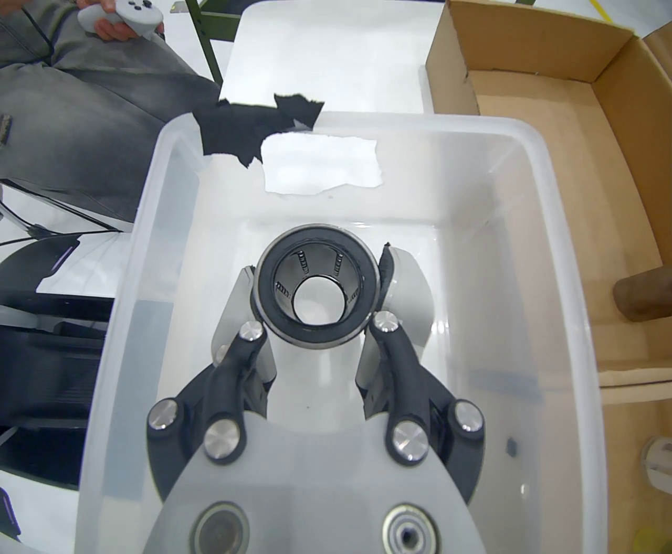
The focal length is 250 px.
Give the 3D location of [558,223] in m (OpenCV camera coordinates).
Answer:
(0.105, -0.020, 0.106)

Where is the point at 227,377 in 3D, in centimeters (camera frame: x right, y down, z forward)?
(-2.9, 3.3, 7.3)

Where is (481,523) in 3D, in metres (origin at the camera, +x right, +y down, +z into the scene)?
(0.093, 0.153, 0.133)

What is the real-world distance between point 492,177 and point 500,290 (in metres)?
0.067

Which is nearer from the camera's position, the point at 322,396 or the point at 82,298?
the point at 322,396

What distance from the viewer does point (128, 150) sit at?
1.271ft

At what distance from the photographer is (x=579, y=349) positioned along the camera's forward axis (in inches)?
3.60

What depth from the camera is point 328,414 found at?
175 mm

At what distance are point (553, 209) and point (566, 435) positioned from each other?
9.6 cm

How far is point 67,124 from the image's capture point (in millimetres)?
344

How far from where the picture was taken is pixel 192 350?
0.187 metres

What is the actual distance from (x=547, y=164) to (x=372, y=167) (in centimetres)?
9.0

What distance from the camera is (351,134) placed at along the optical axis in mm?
131

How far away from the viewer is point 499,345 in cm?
13.6

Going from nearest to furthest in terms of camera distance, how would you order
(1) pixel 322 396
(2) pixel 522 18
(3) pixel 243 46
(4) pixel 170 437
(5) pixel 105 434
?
(4) pixel 170 437
(5) pixel 105 434
(1) pixel 322 396
(2) pixel 522 18
(3) pixel 243 46

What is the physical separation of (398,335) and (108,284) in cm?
54.6

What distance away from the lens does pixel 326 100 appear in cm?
26.0

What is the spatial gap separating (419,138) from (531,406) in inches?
5.66

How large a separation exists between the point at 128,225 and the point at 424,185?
1.779 ft

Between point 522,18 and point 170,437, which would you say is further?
point 522,18

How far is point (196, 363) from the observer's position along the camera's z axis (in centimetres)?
18.5

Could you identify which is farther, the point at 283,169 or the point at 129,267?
the point at 283,169

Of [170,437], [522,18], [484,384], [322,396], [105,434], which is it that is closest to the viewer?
[170,437]
